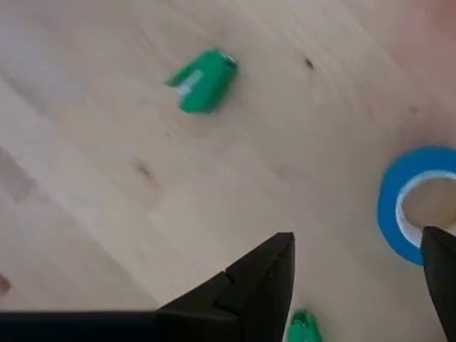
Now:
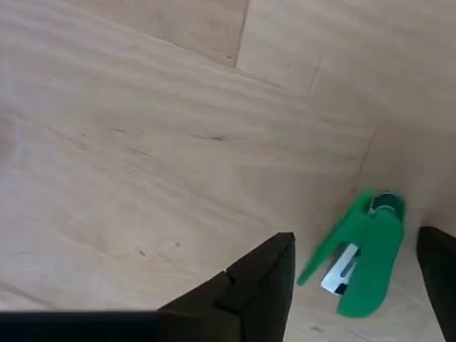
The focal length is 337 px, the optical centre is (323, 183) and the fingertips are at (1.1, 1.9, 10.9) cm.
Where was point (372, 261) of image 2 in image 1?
[204, 82]
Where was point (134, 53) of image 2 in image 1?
out of view
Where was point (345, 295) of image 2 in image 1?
[187, 99]
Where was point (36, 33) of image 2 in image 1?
out of view
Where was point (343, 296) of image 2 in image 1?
[186, 99]
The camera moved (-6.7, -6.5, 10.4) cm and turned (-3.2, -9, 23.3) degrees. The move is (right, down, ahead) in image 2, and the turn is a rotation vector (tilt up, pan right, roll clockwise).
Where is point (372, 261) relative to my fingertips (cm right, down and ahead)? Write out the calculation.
Same point in image 1: (204, 82)
Lens distortion: small
Without the rotation = (204, 82) rotated by (3.2, 9, -23.3) degrees = (226, 111)
Shift in y = 111 - 261 = -150 px
Pixels from centre = 111 - 183 = -72 px
Depth = (focal length · move down - pixels from centre · move ahead) / shift = (337 · (-6.5) - (-72) · 10.4) / (-150) = (-2190.5 - (-748.8)) / (-150) = -1441.7 / (-150) = 9.6 cm
Right of the camera = (x - centre x) · depth / focal length = (372 - 323) · 9.6 / 337 = 1.4 cm
Down from the camera = (y - centre y) · depth / focal length = (261 - 183) · 9.6 / 337 = 2.2 cm
Offset = (right, down, depth) - fingertips = (1.4, 2.2, 9.6) - (1.1, 1.9, 10.9) = (0.3, 0.3, -1.3) cm
Between the fingers? yes
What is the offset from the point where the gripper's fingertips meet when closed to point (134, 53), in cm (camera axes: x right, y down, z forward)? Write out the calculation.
Same point in image 1: out of view, so can't triangulate
Depth by eye ≈ 9.9 cm
Right of the camera = (x - centre x) · depth / focal length = (134 - 323) · 9.9 / 337 = -5.6 cm
Down from the camera = (y - centre y) · depth / focal length = (53 - 183) · 9.9 / 337 = -3.8 cm
Offset = (right, down, depth) - fingertips = (-5.6, -3.8, 9.9) - (1.1, 1.9, 10.9) = (-6.7, -5.7, -1.0) cm
Between the fingers? no
